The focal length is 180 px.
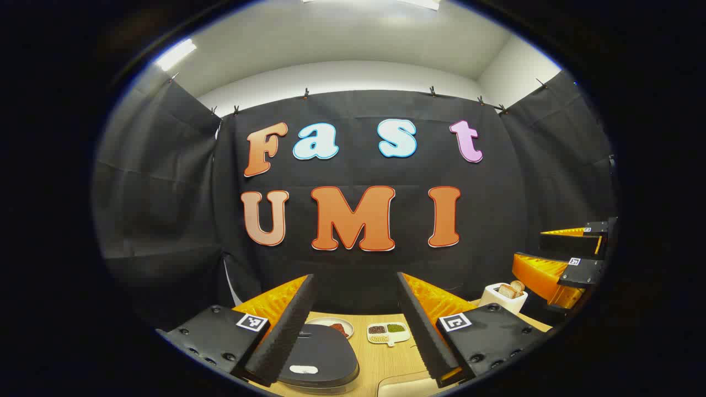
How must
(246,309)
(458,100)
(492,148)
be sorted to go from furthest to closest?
1. (458,100)
2. (492,148)
3. (246,309)

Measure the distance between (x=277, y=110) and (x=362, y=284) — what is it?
1.226 metres

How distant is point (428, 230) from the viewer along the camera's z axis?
2.359 feet

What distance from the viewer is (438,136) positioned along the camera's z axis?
30.61 inches

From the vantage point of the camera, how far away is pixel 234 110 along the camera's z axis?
956 millimetres

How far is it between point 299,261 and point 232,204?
572 millimetres

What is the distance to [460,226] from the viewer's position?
2.296 ft

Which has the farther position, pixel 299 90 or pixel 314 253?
pixel 299 90

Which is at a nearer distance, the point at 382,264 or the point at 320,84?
the point at 382,264

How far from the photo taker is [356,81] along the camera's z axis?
0.981m

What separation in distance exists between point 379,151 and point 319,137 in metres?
0.323

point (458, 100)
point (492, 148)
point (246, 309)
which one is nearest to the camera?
point (246, 309)

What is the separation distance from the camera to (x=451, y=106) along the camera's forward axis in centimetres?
82.4

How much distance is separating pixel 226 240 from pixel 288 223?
51.3cm

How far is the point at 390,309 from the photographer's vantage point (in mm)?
706

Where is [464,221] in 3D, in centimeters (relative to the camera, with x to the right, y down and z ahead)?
(50.9, 11.6, 69.5)

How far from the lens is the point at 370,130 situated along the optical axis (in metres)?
0.815

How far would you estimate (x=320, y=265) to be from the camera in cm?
75.7

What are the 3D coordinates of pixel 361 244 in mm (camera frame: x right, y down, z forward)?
(30, 218, 731)

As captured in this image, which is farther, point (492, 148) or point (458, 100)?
point (458, 100)

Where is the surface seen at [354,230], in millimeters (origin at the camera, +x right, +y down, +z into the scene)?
(-1, 148, 740)

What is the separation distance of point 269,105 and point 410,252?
1.283 metres

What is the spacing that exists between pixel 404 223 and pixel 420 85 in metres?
1.196
